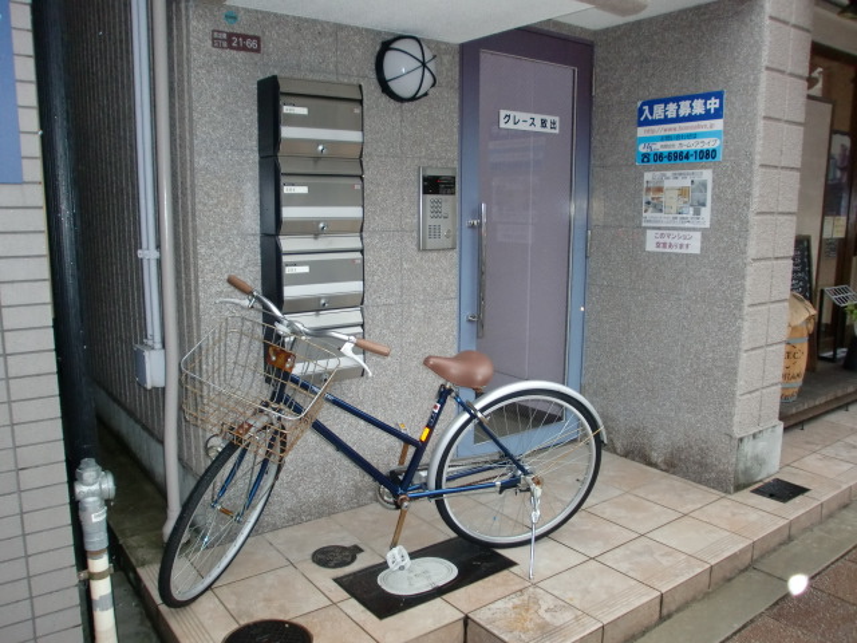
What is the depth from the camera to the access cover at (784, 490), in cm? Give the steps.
Opposite edges: (751, 491), (809, 490)
Actual size across the line of sight ≈ 26.8 cm
Size in pixels = √((809 - 751)² + (491 - 490)²) = 58 px
Focal length ≈ 690 px
Distance from the camera = focal length × actual size / size in pixels = 690 × 26.8 / 58 = 318.8 cm
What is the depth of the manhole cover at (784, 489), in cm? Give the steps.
Opposite edges: (751, 491), (809, 490)
Actual size across the line of sight ≈ 26.8 cm
Size in pixels = √((809 - 751)² + (491 - 490)²) = 58 px
Distance from the camera = focal length × actual size / size in pixels = 690 × 26.8 / 58 = 318.8 cm
